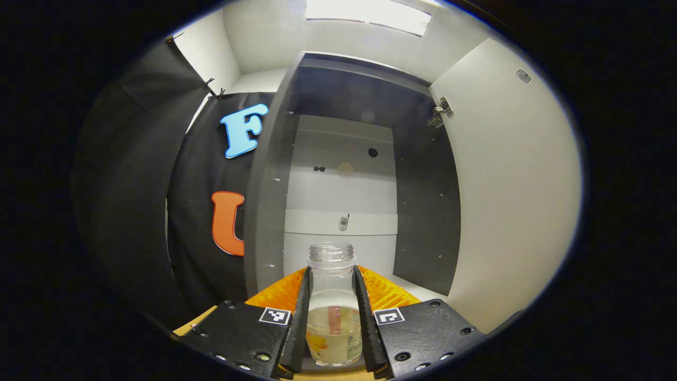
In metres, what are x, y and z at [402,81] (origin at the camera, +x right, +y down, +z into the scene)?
(0.153, -0.289, 0.295)

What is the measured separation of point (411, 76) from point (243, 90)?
1483 mm

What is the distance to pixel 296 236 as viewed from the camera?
424 mm

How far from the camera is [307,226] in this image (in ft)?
1.426

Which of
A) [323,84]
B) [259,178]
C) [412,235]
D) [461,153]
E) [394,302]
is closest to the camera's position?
[394,302]

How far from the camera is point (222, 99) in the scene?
638mm

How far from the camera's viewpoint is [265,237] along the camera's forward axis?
204mm

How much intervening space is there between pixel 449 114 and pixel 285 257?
0.555 meters

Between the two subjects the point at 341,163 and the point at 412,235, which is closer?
the point at 412,235

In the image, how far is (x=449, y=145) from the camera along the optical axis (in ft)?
0.920

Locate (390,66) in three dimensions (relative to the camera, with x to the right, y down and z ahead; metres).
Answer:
(0.126, -0.334, 0.284)

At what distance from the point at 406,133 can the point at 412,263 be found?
0.421 metres

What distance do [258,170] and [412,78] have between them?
417 mm

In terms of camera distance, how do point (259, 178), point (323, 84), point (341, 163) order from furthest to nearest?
point (341, 163), point (323, 84), point (259, 178)

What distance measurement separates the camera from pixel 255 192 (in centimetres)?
17.1

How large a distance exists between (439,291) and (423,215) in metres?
0.209

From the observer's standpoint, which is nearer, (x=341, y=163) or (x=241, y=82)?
(x=341, y=163)

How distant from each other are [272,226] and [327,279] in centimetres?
17.7

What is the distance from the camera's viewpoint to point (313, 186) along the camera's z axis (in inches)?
18.12

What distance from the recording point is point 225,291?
0.452 meters

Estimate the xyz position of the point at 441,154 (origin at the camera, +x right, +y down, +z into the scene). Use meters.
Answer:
(0.227, -0.089, 0.308)

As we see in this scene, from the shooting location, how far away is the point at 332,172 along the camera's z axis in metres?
0.478

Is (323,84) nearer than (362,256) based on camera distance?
Yes
